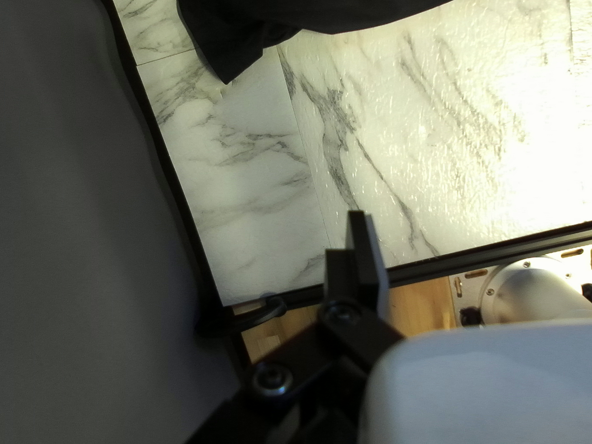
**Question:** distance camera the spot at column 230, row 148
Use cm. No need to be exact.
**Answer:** 53 cm

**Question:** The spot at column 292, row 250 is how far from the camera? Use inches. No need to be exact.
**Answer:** 22 in

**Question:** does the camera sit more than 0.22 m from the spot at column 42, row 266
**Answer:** yep

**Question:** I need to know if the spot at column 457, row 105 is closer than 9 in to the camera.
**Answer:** nope

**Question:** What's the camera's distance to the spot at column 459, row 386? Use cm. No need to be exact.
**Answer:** 7 cm

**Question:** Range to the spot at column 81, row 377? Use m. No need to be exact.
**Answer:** 0.35 m

